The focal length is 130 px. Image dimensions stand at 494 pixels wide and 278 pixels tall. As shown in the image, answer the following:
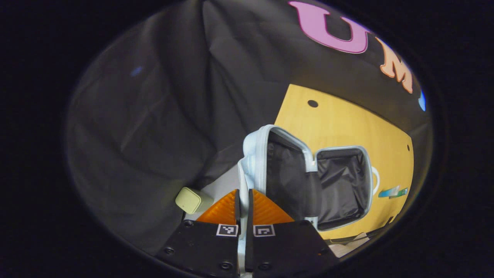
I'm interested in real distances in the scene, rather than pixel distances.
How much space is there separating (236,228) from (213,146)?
760 mm

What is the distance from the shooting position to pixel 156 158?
1.300ft

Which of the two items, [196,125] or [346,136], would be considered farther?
[196,125]

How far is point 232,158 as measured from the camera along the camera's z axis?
40.10 inches

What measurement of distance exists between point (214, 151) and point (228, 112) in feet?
1.049

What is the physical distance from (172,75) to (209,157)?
624mm

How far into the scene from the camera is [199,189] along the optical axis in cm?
93.5

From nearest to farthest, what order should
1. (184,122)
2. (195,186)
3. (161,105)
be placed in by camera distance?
(161,105) → (184,122) → (195,186)

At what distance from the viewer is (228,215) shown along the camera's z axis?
83mm

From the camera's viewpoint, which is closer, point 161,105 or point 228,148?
point 161,105

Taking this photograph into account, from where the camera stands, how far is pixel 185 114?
18.72 inches

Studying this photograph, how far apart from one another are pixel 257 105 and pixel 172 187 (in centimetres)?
78.8

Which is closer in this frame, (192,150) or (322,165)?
(322,165)

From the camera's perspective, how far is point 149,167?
0.367 m

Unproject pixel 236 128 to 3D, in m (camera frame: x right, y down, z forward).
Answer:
(-0.077, -0.102, 0.905)

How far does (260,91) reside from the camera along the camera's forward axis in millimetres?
677

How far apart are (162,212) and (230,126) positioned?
0.829 metres

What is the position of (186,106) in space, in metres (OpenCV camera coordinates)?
(-0.259, -0.170, 0.464)

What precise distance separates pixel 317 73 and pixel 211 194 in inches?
48.07

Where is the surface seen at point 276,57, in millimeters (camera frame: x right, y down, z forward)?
(133, -443, 440)

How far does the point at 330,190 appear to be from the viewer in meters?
0.291

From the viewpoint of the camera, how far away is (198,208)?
0.706m

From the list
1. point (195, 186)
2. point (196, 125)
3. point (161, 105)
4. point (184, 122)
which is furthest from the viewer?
point (195, 186)
